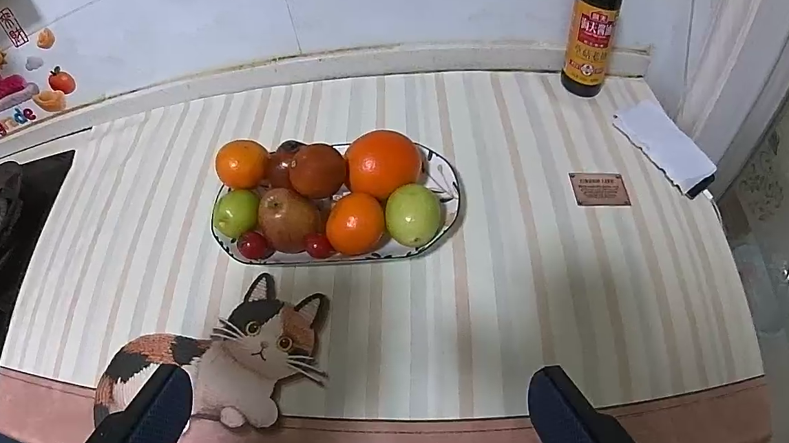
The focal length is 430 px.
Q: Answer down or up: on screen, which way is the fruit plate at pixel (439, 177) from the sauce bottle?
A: Down
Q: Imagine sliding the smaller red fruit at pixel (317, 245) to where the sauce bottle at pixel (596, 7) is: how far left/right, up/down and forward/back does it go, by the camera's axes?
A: Right 0.337 meters, up 0.299 meters and back 0.014 meters
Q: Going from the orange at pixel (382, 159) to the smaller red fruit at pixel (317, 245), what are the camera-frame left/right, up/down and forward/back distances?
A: Left 0.064 meters, down 0.086 meters and forward 0.005 meters
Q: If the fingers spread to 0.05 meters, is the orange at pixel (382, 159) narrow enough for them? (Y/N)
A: N
